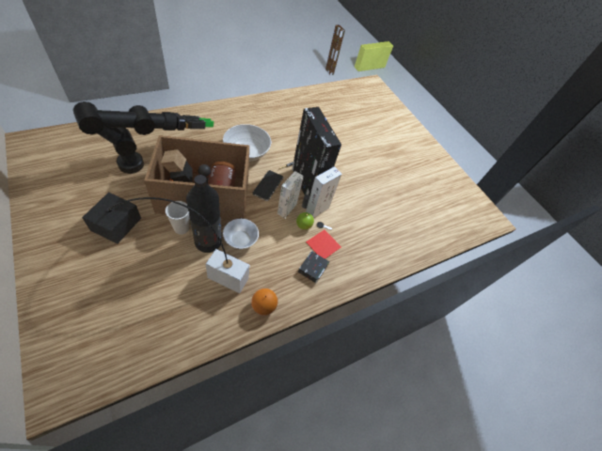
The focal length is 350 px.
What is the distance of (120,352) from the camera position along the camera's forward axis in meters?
0.924

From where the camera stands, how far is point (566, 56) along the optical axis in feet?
7.122

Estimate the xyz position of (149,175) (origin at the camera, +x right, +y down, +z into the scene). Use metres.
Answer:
(-0.463, -0.153, 1.055)

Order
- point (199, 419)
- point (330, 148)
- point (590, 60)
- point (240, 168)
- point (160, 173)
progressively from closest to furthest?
point (199, 419), point (330, 148), point (160, 173), point (240, 168), point (590, 60)

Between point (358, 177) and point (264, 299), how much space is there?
0.685 m

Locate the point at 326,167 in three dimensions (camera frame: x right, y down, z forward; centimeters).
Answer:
(8.6, -19.2, 115.0)

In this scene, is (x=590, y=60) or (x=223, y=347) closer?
(x=223, y=347)

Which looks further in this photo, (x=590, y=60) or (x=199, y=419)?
(x=590, y=60)

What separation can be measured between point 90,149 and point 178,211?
18.74 inches

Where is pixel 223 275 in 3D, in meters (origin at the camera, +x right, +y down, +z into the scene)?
(-0.226, 0.147, 1.011)

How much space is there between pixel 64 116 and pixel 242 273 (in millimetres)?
2159

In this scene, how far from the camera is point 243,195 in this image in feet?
3.616

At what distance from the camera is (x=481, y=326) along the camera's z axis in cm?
195.7

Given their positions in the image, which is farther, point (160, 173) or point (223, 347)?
point (160, 173)

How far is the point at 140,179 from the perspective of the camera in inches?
49.07

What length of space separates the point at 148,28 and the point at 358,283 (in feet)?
7.254

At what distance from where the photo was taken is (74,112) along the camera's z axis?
103.7cm

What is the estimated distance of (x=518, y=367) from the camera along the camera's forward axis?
185.5 centimetres

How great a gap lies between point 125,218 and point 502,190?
2277mm

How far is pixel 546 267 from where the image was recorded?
226.9 cm

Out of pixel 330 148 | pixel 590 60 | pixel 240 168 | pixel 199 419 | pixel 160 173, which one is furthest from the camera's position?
pixel 590 60

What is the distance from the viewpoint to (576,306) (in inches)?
83.92

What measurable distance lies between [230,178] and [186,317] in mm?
463
